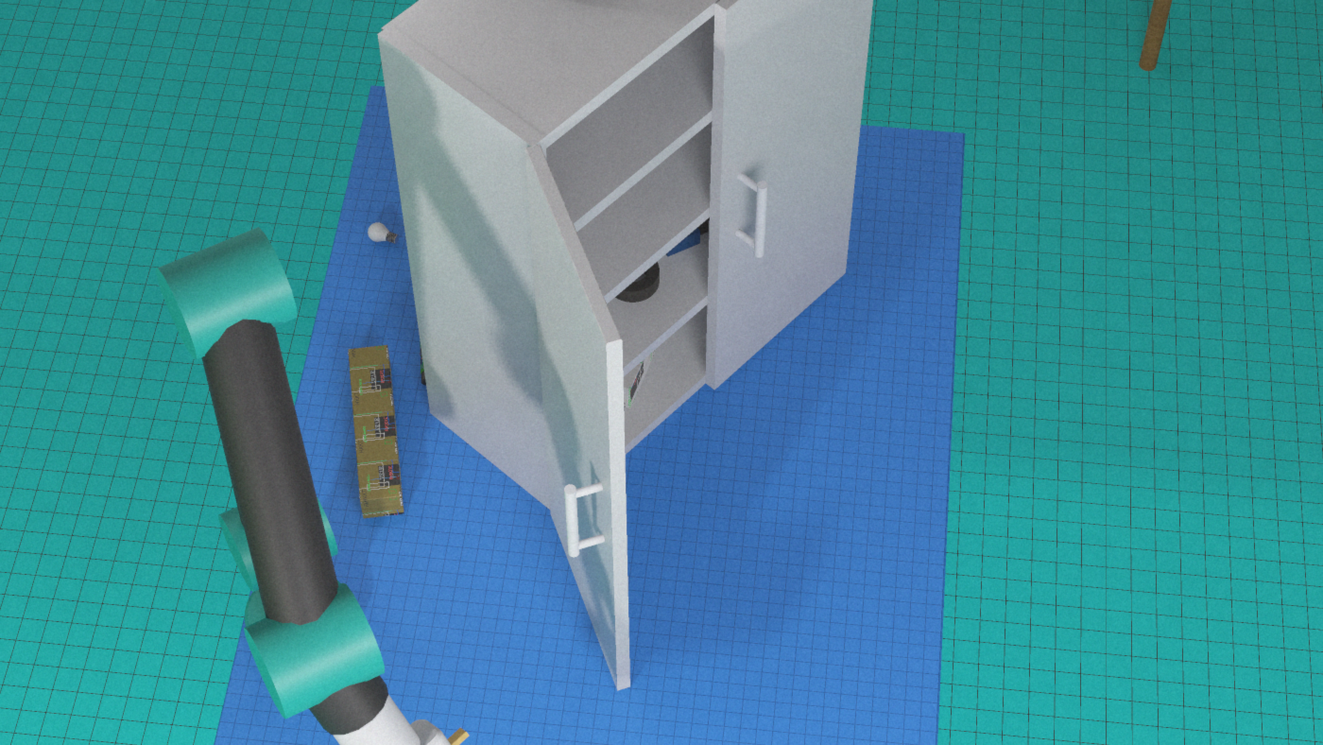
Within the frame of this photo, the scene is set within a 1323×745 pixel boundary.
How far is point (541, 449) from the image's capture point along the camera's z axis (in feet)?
8.259

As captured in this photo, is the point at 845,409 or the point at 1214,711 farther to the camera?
the point at 1214,711

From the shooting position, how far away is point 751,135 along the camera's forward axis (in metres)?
2.391

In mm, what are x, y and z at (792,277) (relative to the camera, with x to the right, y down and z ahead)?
(146, -106, 2677)

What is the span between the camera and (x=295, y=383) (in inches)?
139.09

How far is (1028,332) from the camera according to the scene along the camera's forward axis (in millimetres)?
3587

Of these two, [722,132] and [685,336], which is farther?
[685,336]

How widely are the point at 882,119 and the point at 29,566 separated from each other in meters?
1.486

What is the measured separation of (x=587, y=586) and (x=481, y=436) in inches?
9.27

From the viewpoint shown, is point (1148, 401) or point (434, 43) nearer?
point (434, 43)

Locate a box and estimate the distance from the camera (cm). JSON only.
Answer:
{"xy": [375, 432], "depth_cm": 261.9}

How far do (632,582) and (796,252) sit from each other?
1.341 ft

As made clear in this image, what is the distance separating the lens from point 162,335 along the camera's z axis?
3584mm

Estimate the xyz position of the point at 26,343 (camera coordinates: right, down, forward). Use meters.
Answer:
(-0.945, -0.043, 3.575)

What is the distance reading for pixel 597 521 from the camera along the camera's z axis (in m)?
2.288

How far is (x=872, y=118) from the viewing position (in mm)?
3833

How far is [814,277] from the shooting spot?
272.5 centimetres

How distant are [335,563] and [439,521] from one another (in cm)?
12.2
